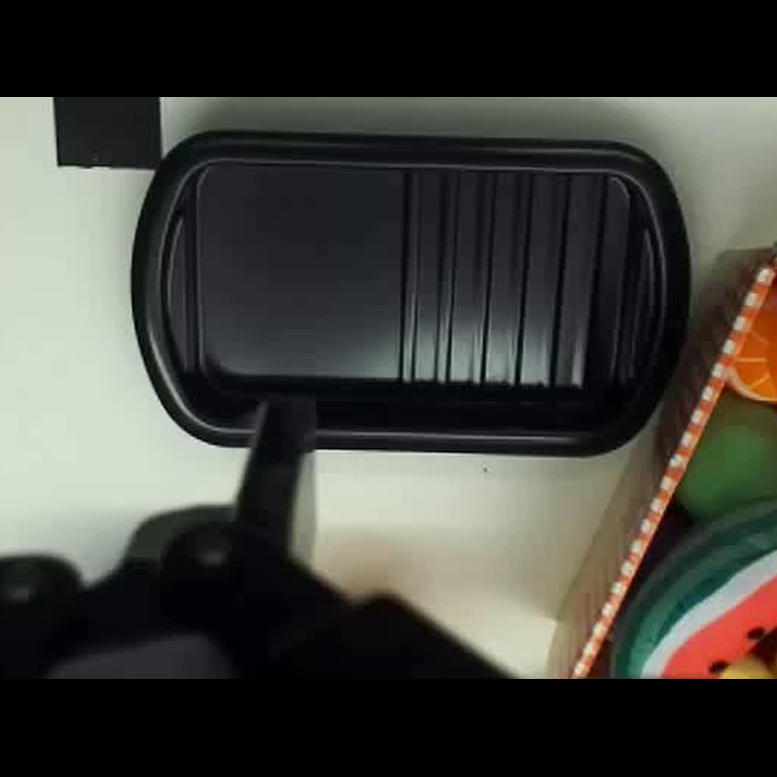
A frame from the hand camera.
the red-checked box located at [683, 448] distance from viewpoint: 456 mm.
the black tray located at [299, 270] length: 260 mm.
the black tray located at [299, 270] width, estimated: 154 mm.
